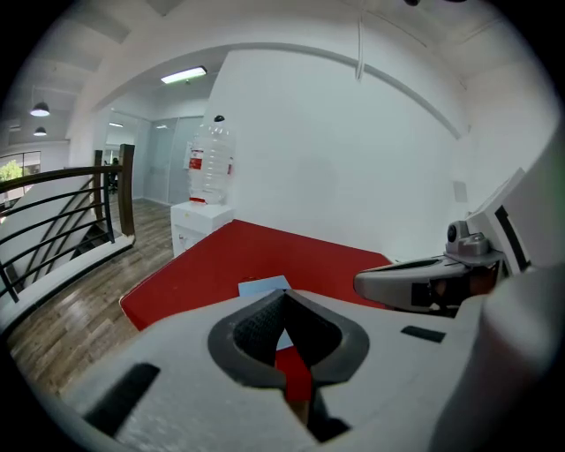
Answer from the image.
farther item, point (311, 279) vs point (172, 297) ... point (311, 279)
farther object (the notebook @ (262, 287) | point (392, 146)) ... point (392, 146)
point (387, 209) depth (centimeters) ... 83.4
proximity winner point (196, 174) vs point (367, 256) ... point (196, 174)
point (328, 130) distance from viewpoint (centimeters) ... 73.1
point (392, 146) → the notebook @ (262, 287) length (centimeters) ... 118.9
